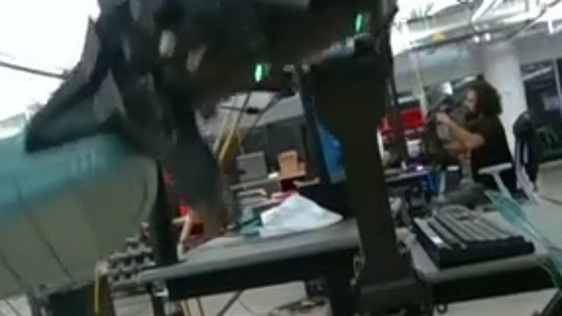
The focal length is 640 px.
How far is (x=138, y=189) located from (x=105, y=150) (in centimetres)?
2.6

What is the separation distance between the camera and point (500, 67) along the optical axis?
453.6 centimetres

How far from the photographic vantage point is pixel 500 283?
0.91 meters

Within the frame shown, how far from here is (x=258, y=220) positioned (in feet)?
4.20

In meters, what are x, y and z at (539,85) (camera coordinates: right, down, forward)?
(1.798, -0.499, 4.486)

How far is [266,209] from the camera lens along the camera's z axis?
1.27 metres

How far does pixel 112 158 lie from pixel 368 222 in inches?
17.05

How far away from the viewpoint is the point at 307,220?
3.965 feet

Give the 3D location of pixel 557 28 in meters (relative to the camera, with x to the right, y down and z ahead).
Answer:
(1.903, -0.885, 4.482)

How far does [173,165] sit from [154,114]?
0.03m

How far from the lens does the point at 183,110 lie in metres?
0.31

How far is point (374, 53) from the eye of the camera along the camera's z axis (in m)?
0.62

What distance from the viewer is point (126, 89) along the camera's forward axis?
29.6cm

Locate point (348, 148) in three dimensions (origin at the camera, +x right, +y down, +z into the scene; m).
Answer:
(0.070, -0.009, 0.667)

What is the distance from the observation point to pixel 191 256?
1.20 m
